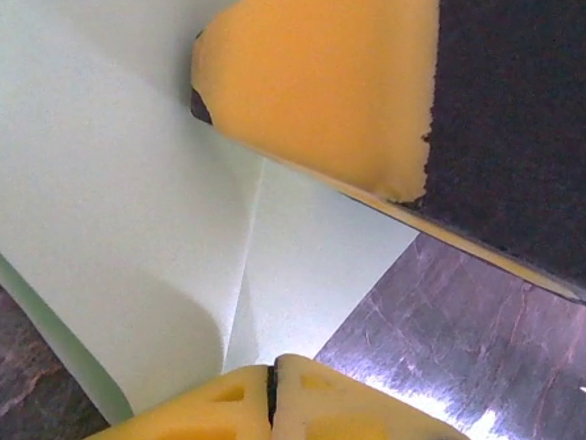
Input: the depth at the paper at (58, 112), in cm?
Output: 6.8 centimeters
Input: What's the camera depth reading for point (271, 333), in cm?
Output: 10.4 centimeters
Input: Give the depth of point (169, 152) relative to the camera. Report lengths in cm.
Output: 8.1 centimeters
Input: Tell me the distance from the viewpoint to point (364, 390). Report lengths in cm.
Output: 7.9 centimeters
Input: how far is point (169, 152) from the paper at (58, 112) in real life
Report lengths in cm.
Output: 1.8 centimeters
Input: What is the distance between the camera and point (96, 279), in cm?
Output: 7.6 centimeters
